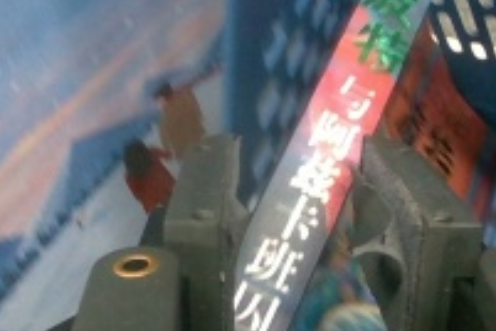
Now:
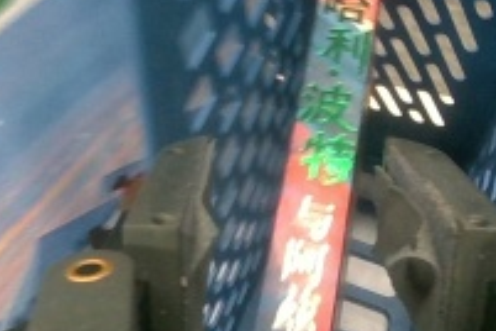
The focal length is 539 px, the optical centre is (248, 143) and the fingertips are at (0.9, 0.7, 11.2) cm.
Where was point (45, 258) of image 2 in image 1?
[78, 168]
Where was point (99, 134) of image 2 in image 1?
[147, 24]
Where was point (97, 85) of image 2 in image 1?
out of view
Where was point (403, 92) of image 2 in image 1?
[468, 19]
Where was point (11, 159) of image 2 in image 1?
[49, 32]
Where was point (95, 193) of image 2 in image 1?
[136, 99]
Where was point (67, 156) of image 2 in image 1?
[111, 44]
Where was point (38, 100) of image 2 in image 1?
out of view
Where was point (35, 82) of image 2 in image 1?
out of view
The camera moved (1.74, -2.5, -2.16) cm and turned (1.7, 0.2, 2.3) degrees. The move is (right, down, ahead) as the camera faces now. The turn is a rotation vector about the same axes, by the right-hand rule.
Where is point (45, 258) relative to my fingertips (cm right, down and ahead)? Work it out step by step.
In image 1: (78, 168)
Lens distortion: small
With the camera's turn undone = (78, 168) rotated by (-1.7, -0.2, -2.3) degrees = (77, 191)
Parallax in y = 191 - 258 = -67 px
Pixels from centre = 191 - 143 = 48 px
Depth = (focal length * move down - pixels from centre * move ahead) / parallax = (539 * (-2.5) - 48 * (-2.16)) / (-67) = (-1347.5 - (-103.68)) / (-67) = -1243.82 / (-67) = 18.6 cm
Right of the camera = (x - centre x) * depth / focal length = (45 - 248) * 18.6 / 539 = -7.0 cm
Down from the camera = (y - centre y) * depth / focal length = (258 - 143) * 18.6 / 539 = 4.0 cm
Offset = (right, down, depth) - fingertips = (-7.0, 4.0, 18.6) - (0.9, 0.7, 11.2) = (-7.9, 3.3, 7.4) cm
Between the fingers? no
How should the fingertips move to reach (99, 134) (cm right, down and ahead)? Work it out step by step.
In image 1: (147, 24)
Lens distortion: small
With the camera's turn undone = (147, 24) rotated by (-1.7, -0.2, -2.3) degrees = (141, 45)
Parallax in y = 45 - 134 = -89 px
Pixels from centre = 45 - 143 = -98 px
Depth = (focal length * move down - pixels from centre * move ahead) / parallax = (539 * (-2.5) - (-98) * (-2.16)) / (-89) = (-1347.5 - 211.68) / (-89) = -1559.18 / (-89) = 17.5 cm
Right of the camera = (x - centre x) * depth / focal length = (99 - 248) * 17.5 / 539 = -4.8 cm
Down from the camera = (y - centre y) * depth / focal length = (134 - 143) * 17.5 / 539 = -0.3 cm
Offset = (right, down, depth) - fingertips = (-4.8, -0.3, 17.5) - (0.9, 0.7, 11.2) = (-5.7, -1.0, 6.3) cm
Between the fingers? no
